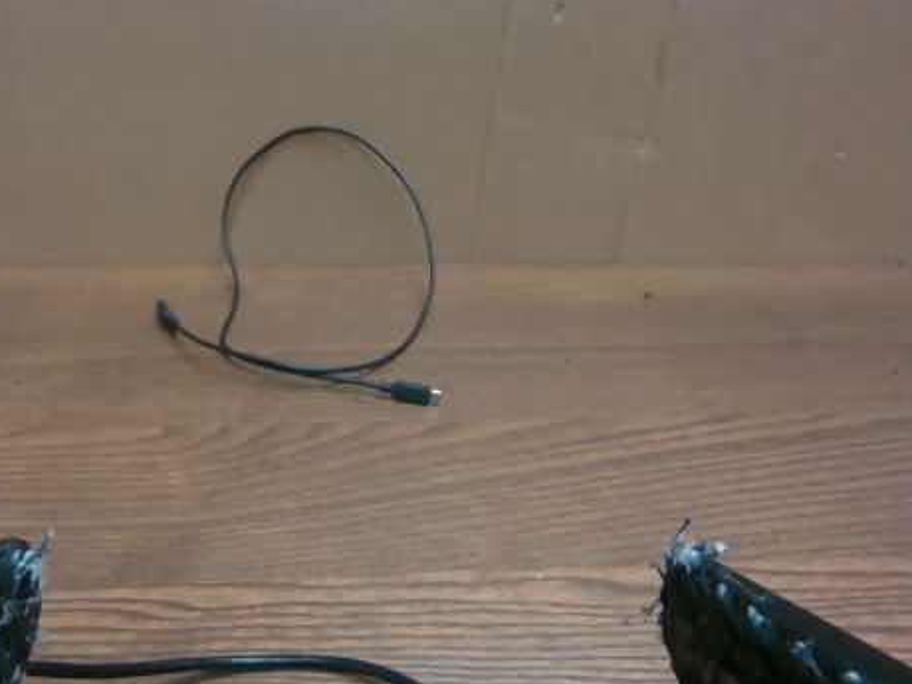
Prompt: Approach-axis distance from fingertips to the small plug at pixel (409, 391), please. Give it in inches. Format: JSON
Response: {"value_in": 11.9}

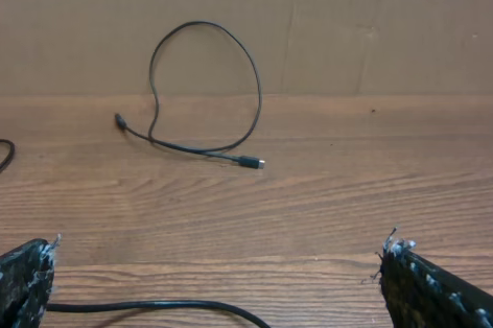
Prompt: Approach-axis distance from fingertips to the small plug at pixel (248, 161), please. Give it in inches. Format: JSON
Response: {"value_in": 11.8}

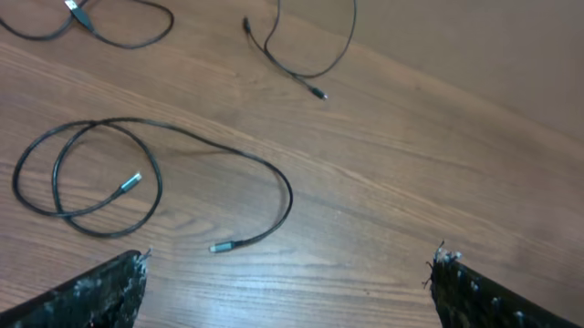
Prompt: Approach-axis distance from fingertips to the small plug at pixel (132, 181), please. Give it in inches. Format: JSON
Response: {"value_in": 10.4}

